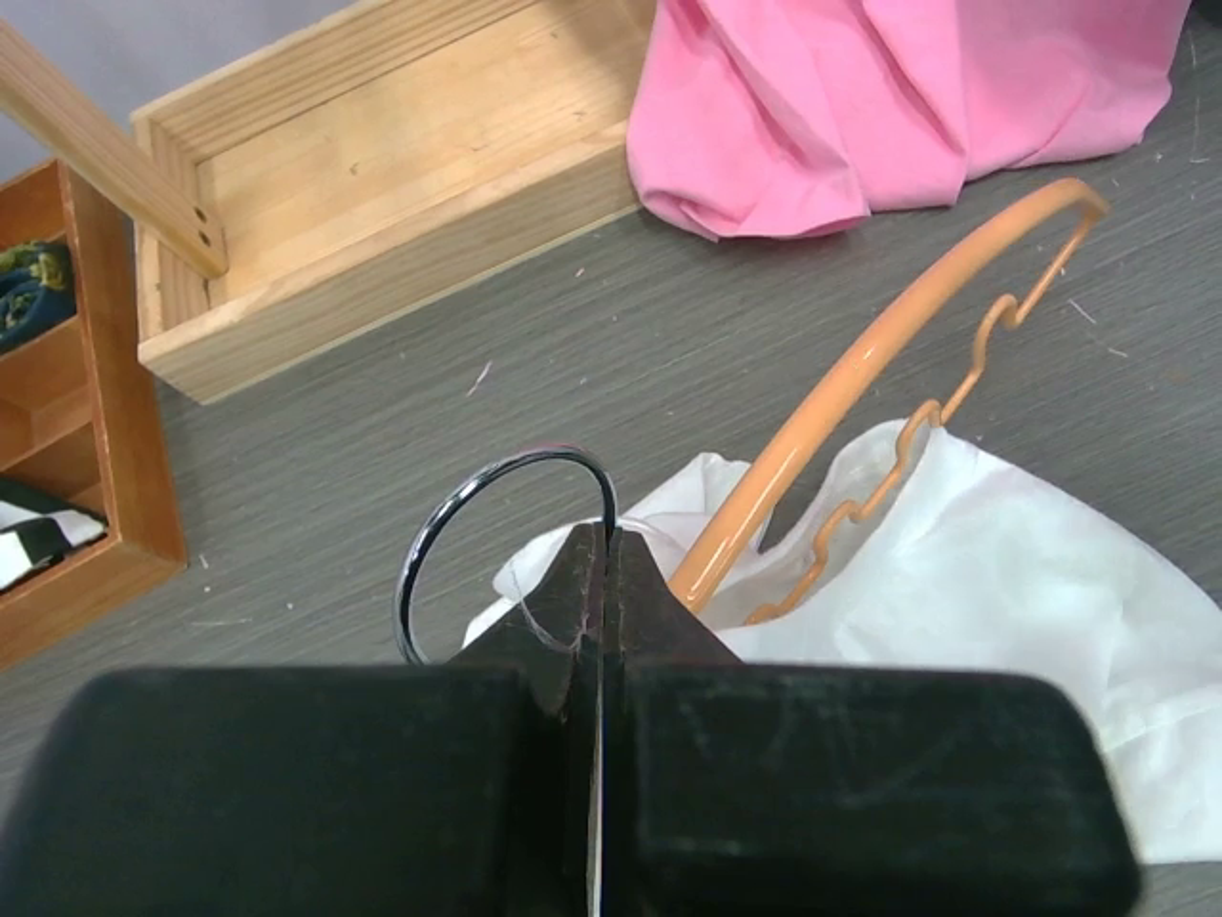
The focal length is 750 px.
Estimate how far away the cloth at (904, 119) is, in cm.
38.4
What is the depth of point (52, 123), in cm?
38.4
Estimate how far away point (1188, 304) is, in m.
0.351
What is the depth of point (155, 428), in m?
0.461
